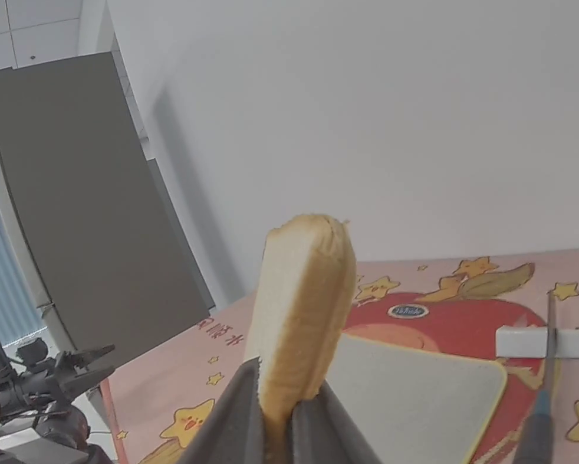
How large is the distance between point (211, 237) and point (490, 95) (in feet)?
3.725

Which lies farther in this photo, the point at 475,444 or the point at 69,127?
the point at 69,127

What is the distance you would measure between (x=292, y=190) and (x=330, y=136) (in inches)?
8.01

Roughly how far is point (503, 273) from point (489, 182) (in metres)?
0.142

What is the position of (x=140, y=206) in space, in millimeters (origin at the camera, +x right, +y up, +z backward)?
(-499, 78, -955)

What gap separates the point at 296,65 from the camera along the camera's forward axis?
0.615 meters

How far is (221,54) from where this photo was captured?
78.3 cm

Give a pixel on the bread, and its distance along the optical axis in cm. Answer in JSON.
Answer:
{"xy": [300, 320], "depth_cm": 6.3}

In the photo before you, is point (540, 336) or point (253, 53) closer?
point (540, 336)

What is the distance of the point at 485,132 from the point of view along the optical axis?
1.325ft

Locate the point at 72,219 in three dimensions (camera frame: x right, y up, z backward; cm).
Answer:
(-66.9, 2.7, -82.2)

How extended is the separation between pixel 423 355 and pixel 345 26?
0.551 metres

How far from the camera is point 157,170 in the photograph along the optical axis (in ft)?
4.937

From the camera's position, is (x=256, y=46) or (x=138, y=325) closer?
(x=256, y=46)

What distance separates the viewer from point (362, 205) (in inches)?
25.21

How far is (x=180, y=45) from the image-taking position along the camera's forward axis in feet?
3.034

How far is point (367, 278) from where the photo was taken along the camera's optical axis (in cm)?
60.3

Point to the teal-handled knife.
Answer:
(530,462)

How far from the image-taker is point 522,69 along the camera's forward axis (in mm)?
327
